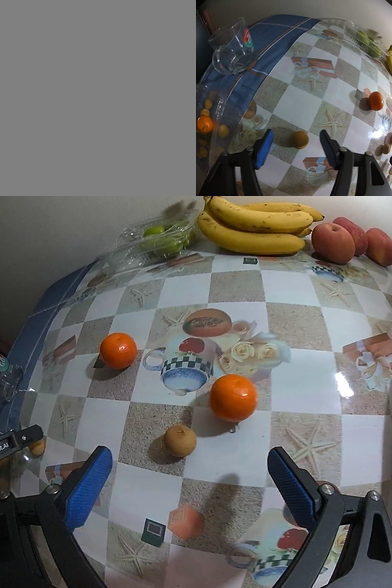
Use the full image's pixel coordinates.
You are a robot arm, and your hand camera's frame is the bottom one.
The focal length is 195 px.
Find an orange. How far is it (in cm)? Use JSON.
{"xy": [233, 398], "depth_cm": 13.2}
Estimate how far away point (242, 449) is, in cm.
14.6
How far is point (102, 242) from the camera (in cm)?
34.8
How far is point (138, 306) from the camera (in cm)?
24.0
